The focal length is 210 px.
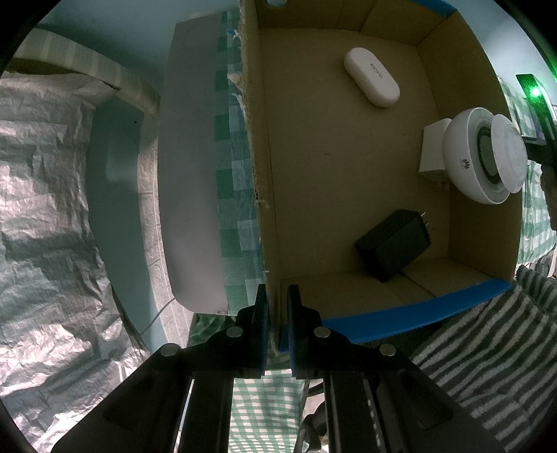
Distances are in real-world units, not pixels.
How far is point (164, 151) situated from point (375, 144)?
21.9 cm

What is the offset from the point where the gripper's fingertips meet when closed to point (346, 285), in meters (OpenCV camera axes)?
(0.059, 0.009, 0.042)

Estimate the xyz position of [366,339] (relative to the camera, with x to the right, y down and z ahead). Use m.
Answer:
(0.053, 0.062, 0.108)

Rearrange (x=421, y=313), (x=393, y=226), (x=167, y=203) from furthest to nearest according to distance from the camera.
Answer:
(x=167, y=203) > (x=393, y=226) > (x=421, y=313)

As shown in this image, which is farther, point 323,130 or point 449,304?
point 323,130

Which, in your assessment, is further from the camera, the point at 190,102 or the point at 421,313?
the point at 190,102

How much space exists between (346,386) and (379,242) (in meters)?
0.136

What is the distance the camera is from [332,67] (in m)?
0.162

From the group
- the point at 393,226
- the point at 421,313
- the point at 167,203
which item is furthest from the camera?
the point at 167,203

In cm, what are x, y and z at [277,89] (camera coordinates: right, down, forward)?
(0.1, -13.6, 16.8)

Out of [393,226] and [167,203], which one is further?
[167,203]

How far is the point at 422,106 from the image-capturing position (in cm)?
16.5

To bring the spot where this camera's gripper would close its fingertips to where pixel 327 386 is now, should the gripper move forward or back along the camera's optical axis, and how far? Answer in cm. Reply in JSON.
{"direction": "back", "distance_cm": 7.7}

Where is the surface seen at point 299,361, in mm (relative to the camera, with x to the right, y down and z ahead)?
(8, 44, 65)

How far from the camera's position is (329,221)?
0.191 metres

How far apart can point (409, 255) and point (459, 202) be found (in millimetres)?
102

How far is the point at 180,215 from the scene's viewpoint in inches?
8.18

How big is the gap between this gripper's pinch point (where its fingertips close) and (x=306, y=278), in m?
0.070

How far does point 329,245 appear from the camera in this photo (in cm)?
19.5

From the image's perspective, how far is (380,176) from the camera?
0.182m

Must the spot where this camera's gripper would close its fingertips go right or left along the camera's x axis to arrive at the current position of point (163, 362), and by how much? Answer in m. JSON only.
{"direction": "left", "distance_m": 0.038}

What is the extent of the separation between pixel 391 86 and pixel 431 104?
2.94 inches

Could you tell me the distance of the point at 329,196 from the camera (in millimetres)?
187

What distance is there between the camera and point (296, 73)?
0.165 meters

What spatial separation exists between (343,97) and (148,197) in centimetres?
55.6

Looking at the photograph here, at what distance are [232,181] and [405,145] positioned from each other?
0.589 feet

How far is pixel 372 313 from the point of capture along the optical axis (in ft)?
0.424
